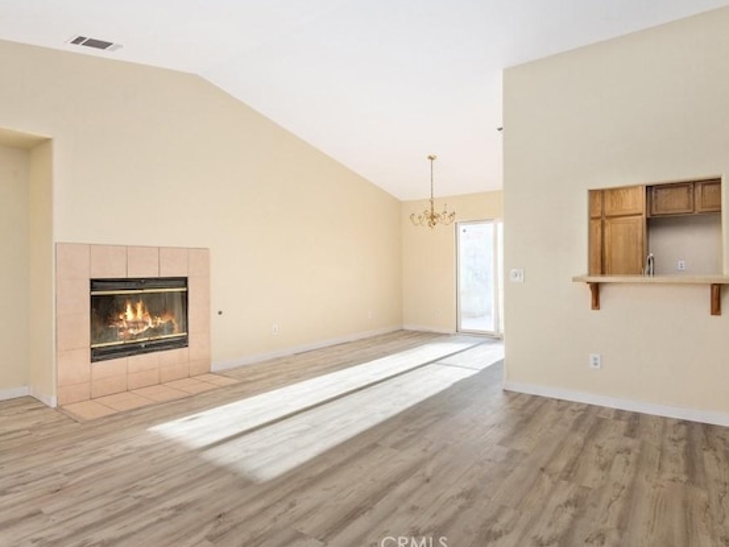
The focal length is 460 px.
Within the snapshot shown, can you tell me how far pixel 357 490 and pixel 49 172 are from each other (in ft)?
13.2

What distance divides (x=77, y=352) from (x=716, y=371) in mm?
5582

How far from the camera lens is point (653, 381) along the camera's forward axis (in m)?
3.75

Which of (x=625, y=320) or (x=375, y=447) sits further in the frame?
(x=625, y=320)

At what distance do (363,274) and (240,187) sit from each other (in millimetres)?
2847

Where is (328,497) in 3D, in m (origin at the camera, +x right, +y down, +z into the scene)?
(-0.19, 1.22, 2.49)

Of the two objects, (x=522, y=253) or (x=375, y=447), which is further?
(x=522, y=253)

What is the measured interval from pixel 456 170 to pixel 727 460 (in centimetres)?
524

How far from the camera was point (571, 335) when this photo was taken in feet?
13.6

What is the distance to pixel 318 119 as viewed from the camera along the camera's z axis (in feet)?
19.9

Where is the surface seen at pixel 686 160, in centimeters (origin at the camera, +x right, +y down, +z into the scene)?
(260, -91, 359)

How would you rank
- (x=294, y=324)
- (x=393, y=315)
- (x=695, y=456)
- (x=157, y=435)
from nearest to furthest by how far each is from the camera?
(x=695, y=456), (x=157, y=435), (x=294, y=324), (x=393, y=315)

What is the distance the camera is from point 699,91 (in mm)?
3530

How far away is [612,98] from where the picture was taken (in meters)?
3.91

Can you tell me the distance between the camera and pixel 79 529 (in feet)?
7.41

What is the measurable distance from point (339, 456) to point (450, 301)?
5.65m

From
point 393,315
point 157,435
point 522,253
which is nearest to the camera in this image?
point 157,435

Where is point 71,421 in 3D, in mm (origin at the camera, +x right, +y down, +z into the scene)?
(-2435, 1232, 3872)

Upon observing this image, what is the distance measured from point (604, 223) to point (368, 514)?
12.5 ft

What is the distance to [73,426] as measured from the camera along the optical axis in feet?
12.3

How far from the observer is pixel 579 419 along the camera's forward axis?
3.63 meters

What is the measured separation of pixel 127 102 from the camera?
4773 mm

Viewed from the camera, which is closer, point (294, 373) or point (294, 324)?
point (294, 373)
